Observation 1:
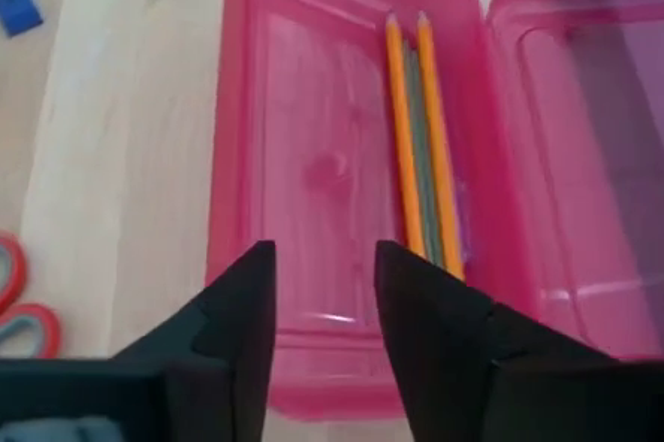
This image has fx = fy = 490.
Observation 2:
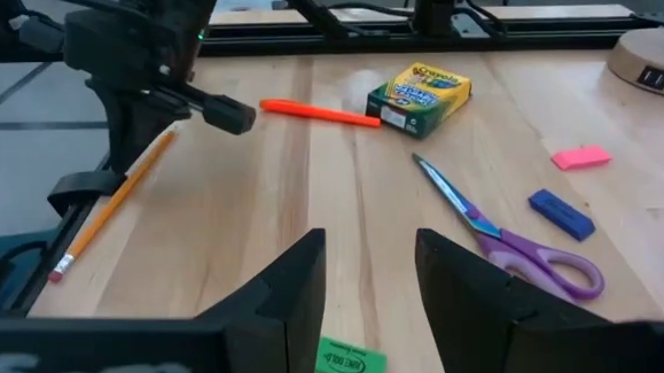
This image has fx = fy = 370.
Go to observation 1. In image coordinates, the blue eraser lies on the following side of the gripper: left.
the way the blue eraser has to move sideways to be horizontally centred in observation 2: left.
